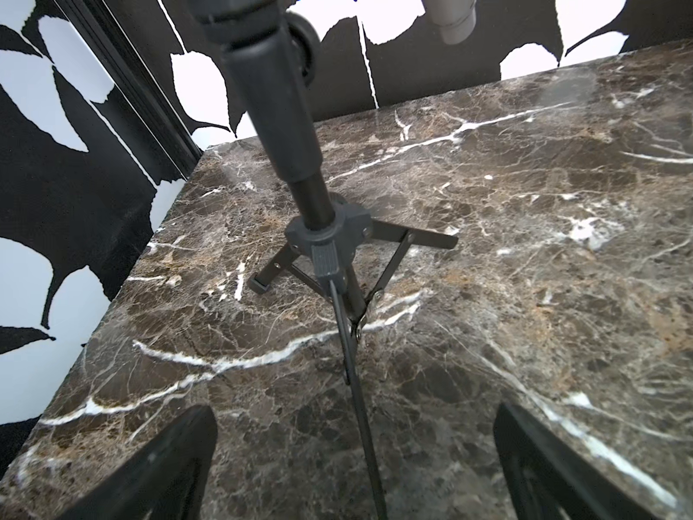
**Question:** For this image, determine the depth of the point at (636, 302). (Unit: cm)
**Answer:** ~16.5 centimeters.

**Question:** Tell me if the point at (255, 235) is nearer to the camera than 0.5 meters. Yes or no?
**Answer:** Yes.

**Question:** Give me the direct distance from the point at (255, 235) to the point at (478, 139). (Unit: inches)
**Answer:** ~9.6 inches.

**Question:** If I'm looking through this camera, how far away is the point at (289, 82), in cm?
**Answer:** ~8.4 centimeters.

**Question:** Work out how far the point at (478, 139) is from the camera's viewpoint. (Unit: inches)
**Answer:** ~11.6 inches.

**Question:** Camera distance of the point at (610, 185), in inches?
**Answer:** ~8.6 inches.

